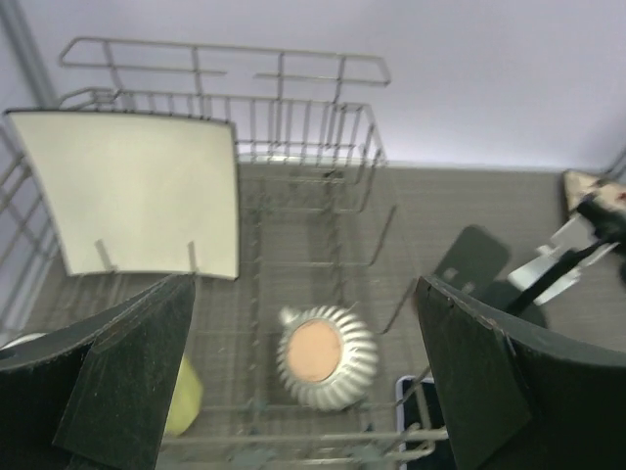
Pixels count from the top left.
Q: At what distance from the camera does the point at (548, 213) appear?
A. 40 cm B. 138 cm C. 21 cm D. 74 cm
A: D
Q: At what distance from the camera does the point at (524, 138) appear?
A. 131 cm B. 83 cm C. 52 cm
A: B
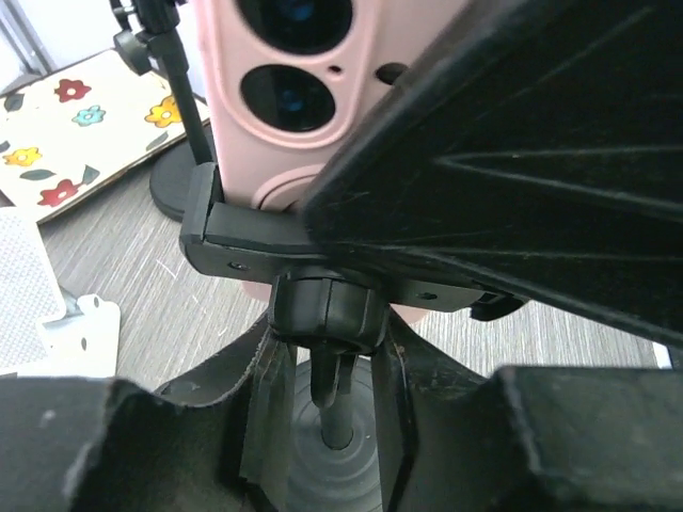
Q: At what distance from the camera does the point at (144, 205) appear?
A. 39 cm B. 65 cm
A: A
Q: At what distance from the camera does the point at (94, 107) appear?
A. 70 cm B. 30 cm C. 46 cm D. 20 cm
A: C
